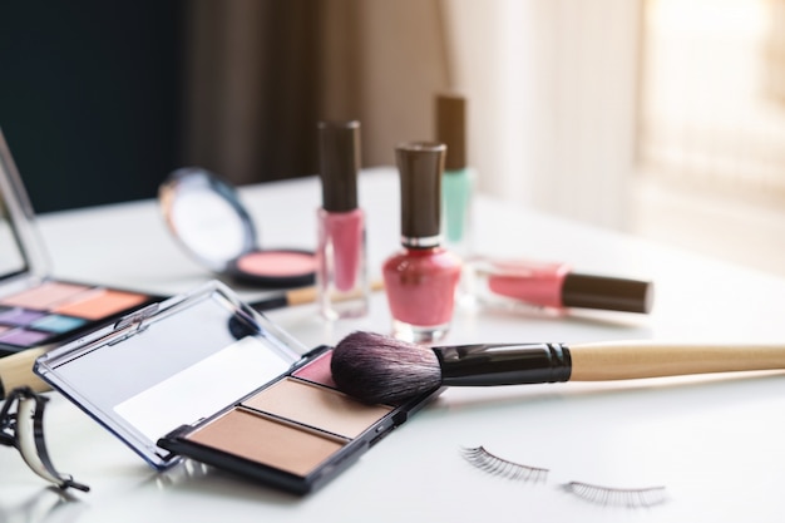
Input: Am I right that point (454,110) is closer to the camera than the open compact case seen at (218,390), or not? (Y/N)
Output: N
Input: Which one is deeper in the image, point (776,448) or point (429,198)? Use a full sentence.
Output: Ranking point (429,198) and point (776,448) by depth, the farther comes out as point (429,198).
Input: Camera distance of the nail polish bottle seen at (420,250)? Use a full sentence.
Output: From the lens, the nail polish bottle seen at (420,250) is about 22.1 inches away.
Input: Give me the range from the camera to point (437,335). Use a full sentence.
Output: The image puts point (437,335) at a depth of 22.5 inches.
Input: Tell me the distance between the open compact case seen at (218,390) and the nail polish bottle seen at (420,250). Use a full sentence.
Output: The segment joining the open compact case seen at (218,390) and the nail polish bottle seen at (420,250) has a length of 4.0 inches.
